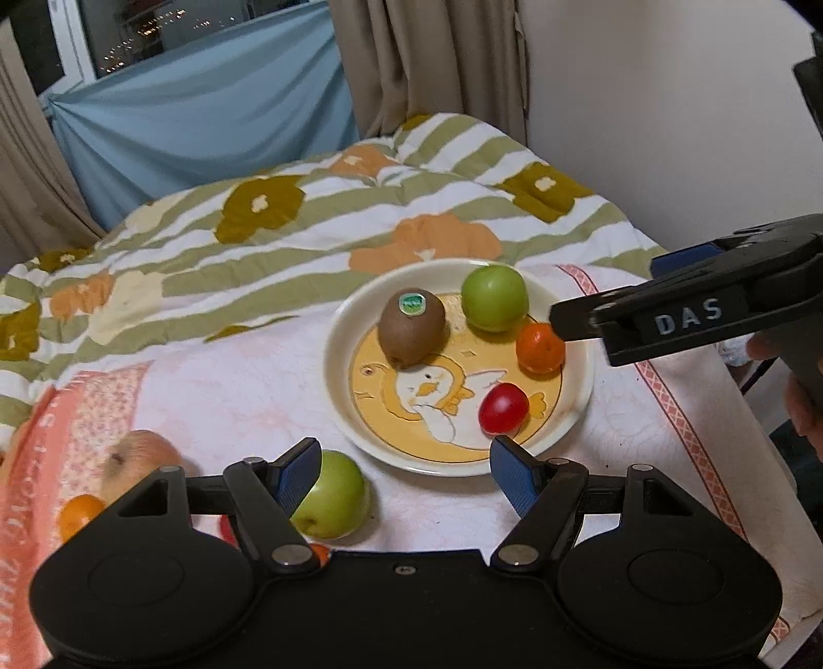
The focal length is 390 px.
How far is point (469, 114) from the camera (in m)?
1.182
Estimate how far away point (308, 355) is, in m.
0.324
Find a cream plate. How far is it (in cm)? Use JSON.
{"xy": [435, 440], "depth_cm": 25.4}
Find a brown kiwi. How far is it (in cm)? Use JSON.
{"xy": [412, 319], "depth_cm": 28.0}
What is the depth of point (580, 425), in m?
0.252
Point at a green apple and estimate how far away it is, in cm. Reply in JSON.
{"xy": [333, 509], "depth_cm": 19.6}
